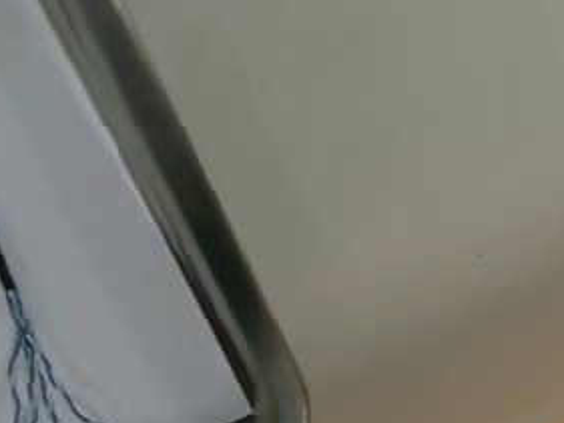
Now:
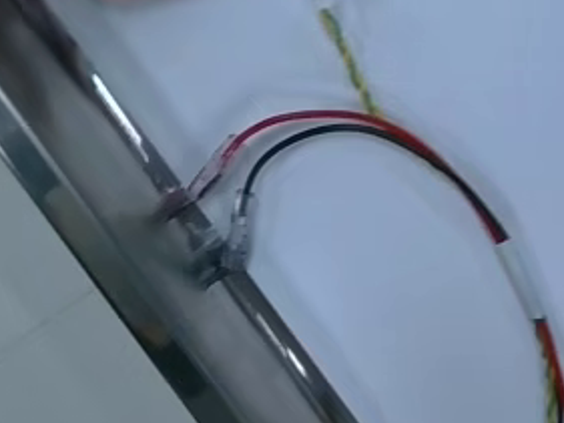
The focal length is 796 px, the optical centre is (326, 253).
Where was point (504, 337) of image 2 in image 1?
out of view
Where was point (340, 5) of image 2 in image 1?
out of view
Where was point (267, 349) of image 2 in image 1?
out of view
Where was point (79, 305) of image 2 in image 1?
out of view
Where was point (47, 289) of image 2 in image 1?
out of view
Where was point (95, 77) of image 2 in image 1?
out of view
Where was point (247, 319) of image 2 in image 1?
out of view
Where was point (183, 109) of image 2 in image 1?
out of view
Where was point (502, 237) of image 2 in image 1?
out of view
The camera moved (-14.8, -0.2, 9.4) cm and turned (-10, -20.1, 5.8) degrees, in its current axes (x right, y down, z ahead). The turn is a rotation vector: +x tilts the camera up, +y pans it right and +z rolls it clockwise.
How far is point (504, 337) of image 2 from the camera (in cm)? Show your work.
Same point in image 1: out of view, so can't triangulate
Depth ~ 21.8 cm
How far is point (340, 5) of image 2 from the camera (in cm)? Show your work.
Same point in image 1: out of view, so can't triangulate
Depth ~ 20.0 cm
